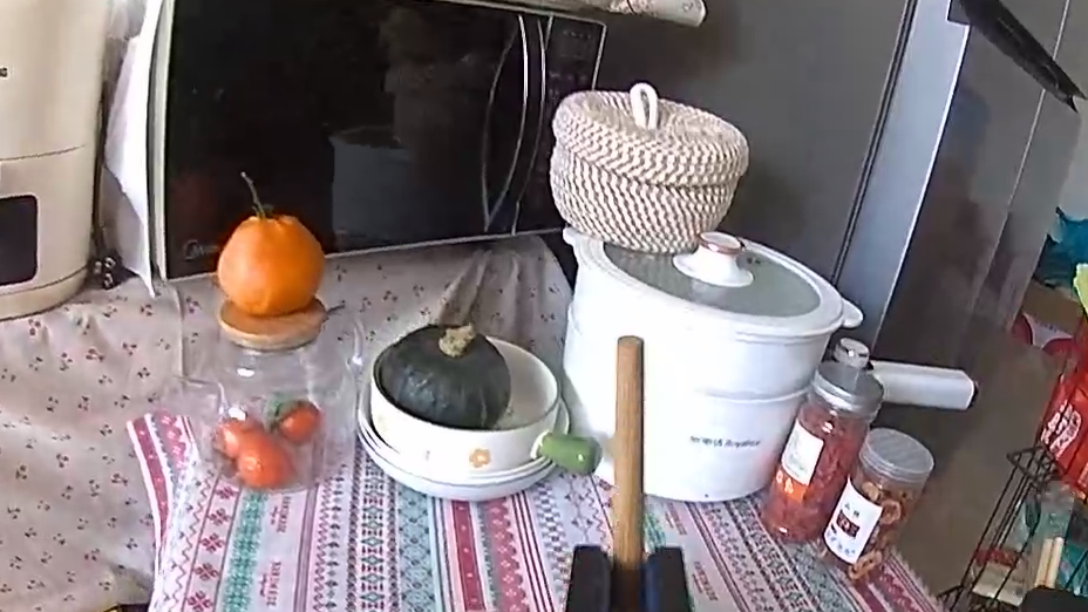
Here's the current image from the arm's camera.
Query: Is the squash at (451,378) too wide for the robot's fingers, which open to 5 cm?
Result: Yes.
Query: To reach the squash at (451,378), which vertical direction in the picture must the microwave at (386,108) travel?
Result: Down.
